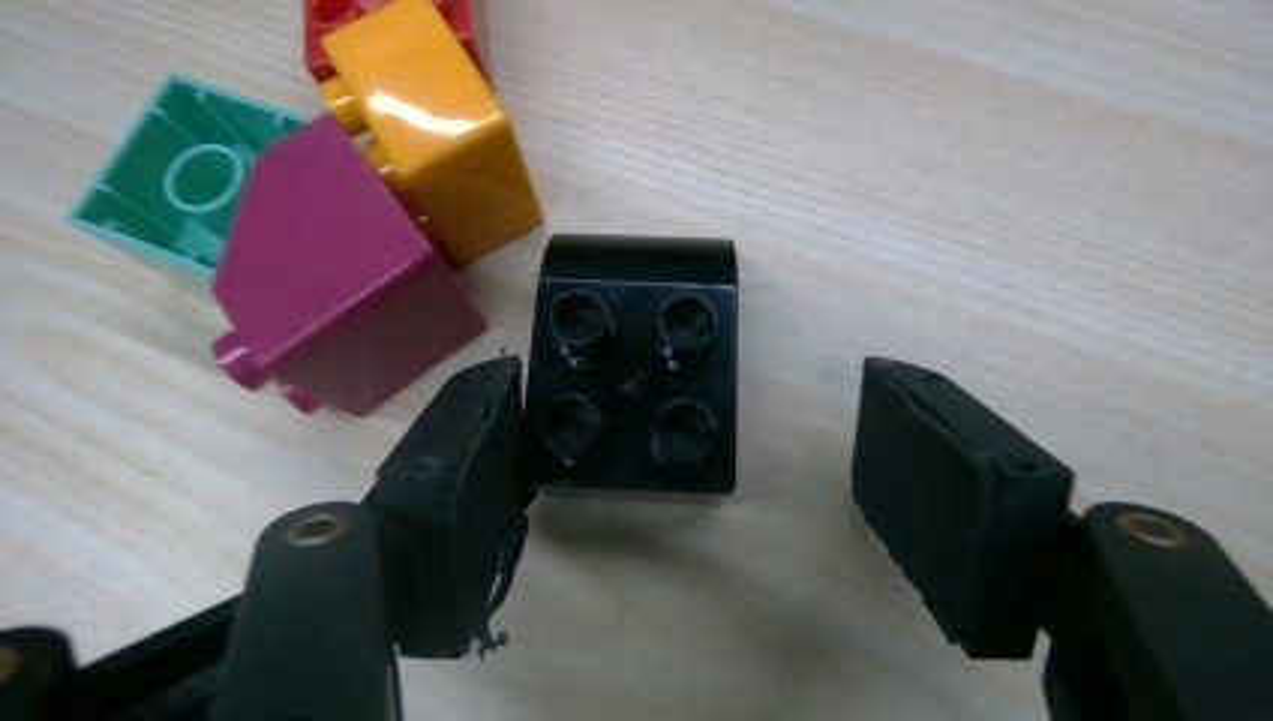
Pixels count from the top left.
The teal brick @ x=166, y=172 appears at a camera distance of 11.9 cm.
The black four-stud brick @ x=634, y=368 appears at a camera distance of 9.1 cm.
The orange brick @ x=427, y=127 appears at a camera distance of 10.0 cm.
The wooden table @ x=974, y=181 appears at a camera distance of 12.9 cm.
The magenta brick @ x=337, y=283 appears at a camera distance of 9.4 cm.
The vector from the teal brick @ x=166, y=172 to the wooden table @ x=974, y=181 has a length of 15.4 cm.
